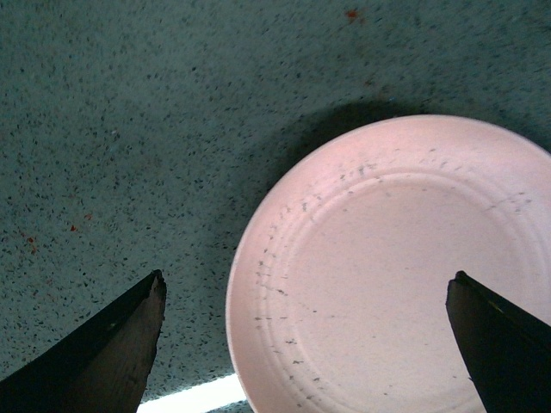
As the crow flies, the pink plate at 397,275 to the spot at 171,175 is 15.7 centimeters.
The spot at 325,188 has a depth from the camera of 20.9 centimeters.
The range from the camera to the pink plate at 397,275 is 21.8 centimeters.
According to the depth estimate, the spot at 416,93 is 21.7 centimeters from the camera.
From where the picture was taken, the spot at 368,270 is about 21.8 centimeters away.
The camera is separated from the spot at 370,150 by 20.0 centimeters.
